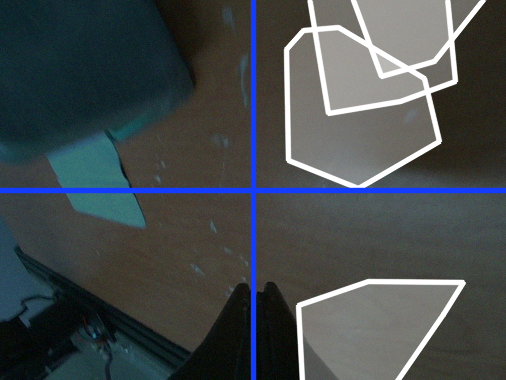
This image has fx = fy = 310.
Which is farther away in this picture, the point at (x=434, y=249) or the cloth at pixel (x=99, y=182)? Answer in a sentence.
Of the point at (x=434, y=249) and the cloth at pixel (x=99, y=182), the more distant from the viewpoint is the cloth at pixel (x=99, y=182).

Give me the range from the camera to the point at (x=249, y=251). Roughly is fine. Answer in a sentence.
The distance between the camera and the point at (x=249, y=251) comes out to 18 cm.

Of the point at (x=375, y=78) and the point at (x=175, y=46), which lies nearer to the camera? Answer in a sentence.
Out of the point at (x=375, y=78) and the point at (x=175, y=46), closest to the camera is the point at (x=375, y=78).

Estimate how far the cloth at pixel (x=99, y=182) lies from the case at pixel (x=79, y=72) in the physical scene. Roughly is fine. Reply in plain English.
Straight-line distance, the case at pixel (x=79, y=72) to the cloth at pixel (x=99, y=182): 16 cm.

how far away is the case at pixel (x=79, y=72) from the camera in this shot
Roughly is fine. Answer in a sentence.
The case at pixel (x=79, y=72) sits 11 cm from the camera.

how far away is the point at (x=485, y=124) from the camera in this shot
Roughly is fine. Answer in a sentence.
The range from the camera to the point at (x=485, y=124) is 8 cm.

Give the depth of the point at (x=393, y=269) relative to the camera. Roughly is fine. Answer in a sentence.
Relative to the camera, the point at (x=393, y=269) sits at a depth of 12 cm.

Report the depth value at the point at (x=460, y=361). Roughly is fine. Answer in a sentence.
In camera coordinates, the point at (x=460, y=361) has a depth of 13 cm.

